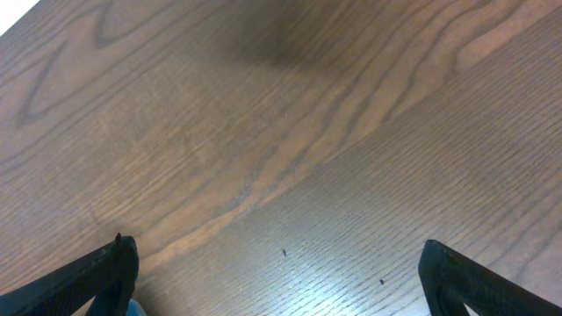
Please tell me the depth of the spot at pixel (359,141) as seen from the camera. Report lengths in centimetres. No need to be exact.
27 cm
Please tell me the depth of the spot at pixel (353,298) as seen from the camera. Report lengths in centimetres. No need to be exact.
26 cm
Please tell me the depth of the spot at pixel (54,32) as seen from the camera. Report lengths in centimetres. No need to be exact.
33 cm
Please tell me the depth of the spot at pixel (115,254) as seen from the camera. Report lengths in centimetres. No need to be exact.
8 cm
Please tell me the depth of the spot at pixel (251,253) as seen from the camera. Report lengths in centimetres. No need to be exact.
28 cm
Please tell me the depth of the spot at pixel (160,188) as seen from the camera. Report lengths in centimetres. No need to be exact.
30 cm
